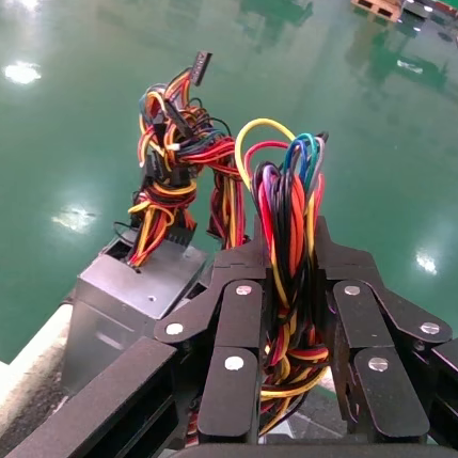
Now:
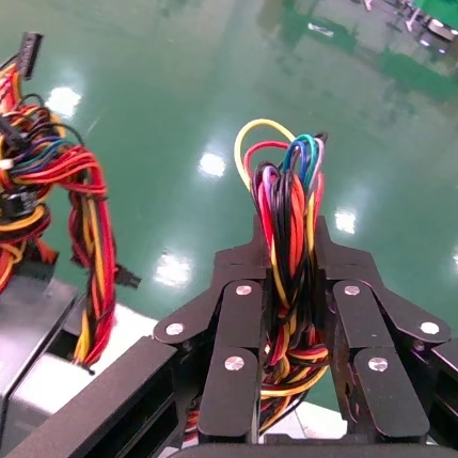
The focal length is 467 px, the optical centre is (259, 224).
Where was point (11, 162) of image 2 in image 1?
[179, 146]
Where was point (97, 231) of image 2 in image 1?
[233, 206]
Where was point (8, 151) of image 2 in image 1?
[177, 137]
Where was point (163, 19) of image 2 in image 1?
[258, 56]
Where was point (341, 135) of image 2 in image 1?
[426, 171]
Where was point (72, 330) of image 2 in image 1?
[205, 283]
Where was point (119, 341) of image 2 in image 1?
hidden
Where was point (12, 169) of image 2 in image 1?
[178, 151]
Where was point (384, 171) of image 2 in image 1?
out of view
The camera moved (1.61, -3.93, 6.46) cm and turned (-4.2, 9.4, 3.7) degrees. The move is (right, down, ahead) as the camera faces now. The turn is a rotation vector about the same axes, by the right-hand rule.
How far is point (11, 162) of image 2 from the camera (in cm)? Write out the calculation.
Match in image 1: (179, 146)
Lens distortion: small
Corrected for the turn = (179, 146) rotated by (4.2, -9.4, -3.7) degrees = (89, 114)
Parallax in x = 89 - 11 = 78 px
Pixels from centre = 89 - 259 = -170 px
Depth = (focal length · move right - pixels from centre · move ahead) / parallax = (467 · 1.61 - (-170) · 6.46) / 78 = (751.87 - (-1098.2)) / 78 = 1850.07 / 78 = 23.7 cm
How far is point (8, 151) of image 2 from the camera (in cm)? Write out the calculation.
Match in image 1: (177, 137)
Lens distortion: small
Corrected for the turn = (177, 137) rotated by (4.2, -9.4, -3.7) degrees = (86, 105)
Parallax in x = 86 - 8 = 78 px
Pixels from centre = 86 - 259 = -173 px
Depth = (focal length · move right - pixels from centre · move ahead) / parallax = (467 · 1.61 - (-173) · 6.46) / 78 = (751.87 - (-1117.58)) / 78 = 1869.45 / 78 = 24.0 cm
